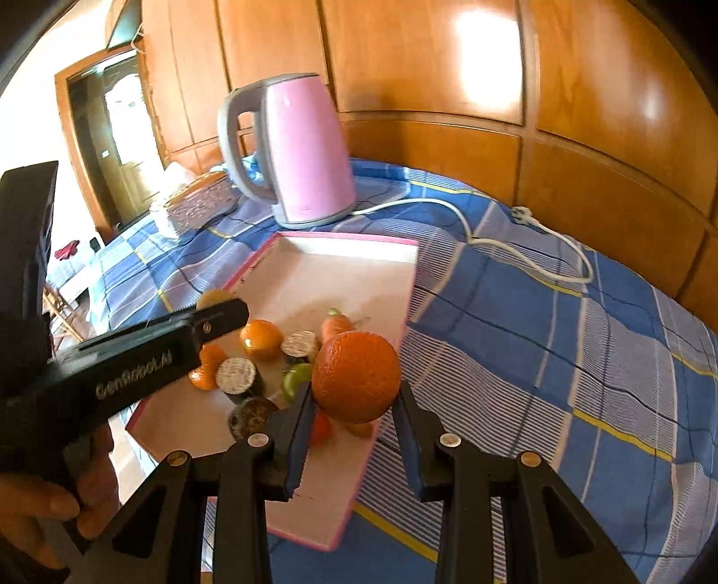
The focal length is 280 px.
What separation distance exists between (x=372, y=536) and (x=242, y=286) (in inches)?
10.60

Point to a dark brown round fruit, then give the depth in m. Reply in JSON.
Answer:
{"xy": [251, 416], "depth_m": 0.169}

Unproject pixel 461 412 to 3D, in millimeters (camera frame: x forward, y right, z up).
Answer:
(185, 81, -73)

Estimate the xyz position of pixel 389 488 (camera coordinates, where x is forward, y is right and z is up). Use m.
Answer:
(0.150, 0.023, -0.112)

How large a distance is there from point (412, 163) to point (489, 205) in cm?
17.0

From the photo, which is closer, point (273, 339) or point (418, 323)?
point (273, 339)

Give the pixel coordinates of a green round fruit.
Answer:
(296,378)

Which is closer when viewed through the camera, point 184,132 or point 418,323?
point 418,323

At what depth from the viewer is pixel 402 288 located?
27.7 centimetres

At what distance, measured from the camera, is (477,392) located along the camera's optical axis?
0.636 ft

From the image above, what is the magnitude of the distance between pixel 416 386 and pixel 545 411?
4.46 inches

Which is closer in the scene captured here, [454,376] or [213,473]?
[213,473]

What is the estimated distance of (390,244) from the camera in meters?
0.298

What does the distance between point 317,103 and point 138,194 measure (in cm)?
404.2

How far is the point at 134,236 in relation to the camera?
0.596m

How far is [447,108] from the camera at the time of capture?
344mm

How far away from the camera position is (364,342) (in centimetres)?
10.5

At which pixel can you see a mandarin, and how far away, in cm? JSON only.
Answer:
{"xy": [261, 338], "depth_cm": 21.6}

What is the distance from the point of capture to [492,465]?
0.219ft

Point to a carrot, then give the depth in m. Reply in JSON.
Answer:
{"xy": [339, 325], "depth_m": 0.214}

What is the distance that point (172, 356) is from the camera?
8.1 cm
